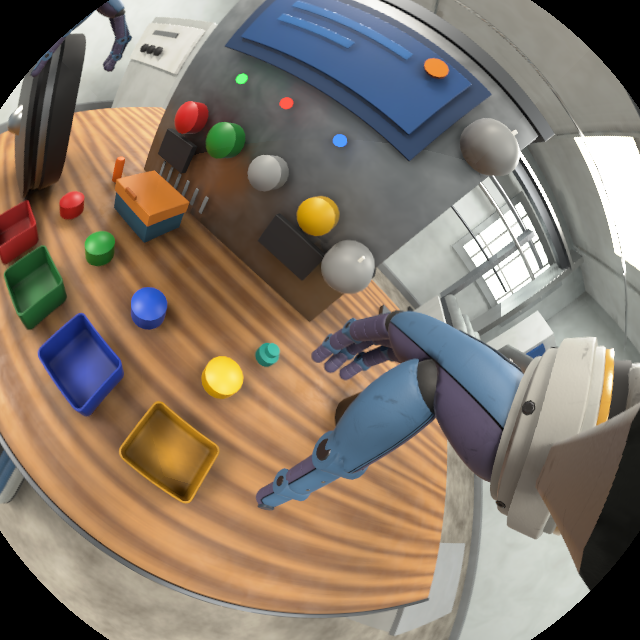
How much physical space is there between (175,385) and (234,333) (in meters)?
0.145

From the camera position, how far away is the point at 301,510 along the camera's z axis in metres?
0.283

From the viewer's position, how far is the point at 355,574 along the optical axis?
0.784ft

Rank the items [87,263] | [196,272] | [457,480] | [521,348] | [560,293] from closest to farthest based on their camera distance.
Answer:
[87,263]
[196,272]
[457,480]
[521,348]
[560,293]

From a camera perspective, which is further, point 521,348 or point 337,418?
point 521,348

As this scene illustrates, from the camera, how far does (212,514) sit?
8.10 inches

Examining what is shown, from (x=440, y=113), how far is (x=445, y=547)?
1591 millimetres

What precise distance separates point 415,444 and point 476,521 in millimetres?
3378

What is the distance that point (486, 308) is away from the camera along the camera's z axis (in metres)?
3.518

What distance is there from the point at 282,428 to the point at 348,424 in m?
0.308

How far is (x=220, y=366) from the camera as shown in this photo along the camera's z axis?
0.304 metres

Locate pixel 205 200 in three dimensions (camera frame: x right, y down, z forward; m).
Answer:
(-0.245, -0.256, 0.407)

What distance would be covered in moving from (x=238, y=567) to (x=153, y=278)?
0.477 m

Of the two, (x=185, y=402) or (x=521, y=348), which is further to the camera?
(x=521, y=348)

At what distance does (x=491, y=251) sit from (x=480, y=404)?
4.095m

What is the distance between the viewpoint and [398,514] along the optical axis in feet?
1.251

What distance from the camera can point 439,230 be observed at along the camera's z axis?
3114 mm

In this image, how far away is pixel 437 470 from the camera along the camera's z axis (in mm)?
557

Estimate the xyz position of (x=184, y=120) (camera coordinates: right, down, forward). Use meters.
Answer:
(-0.262, -0.386, 0.272)

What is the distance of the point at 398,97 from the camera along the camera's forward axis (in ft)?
0.685

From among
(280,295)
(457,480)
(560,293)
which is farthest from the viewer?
(560,293)

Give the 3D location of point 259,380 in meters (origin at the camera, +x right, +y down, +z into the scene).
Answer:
(-0.103, 0.103, 0.375)

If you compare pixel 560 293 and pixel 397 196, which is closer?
pixel 397 196
